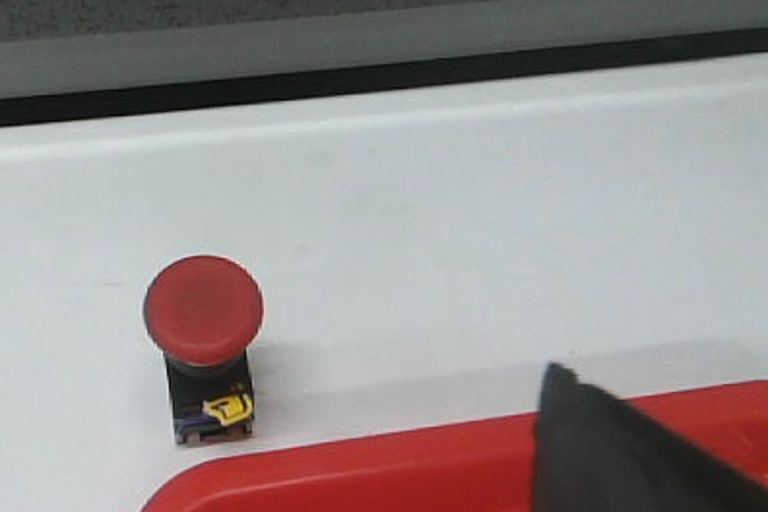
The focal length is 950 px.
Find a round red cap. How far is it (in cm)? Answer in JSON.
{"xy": [200, 305], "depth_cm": 30.2}
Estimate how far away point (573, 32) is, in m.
0.460
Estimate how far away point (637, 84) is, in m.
0.464
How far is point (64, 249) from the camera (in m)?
0.403
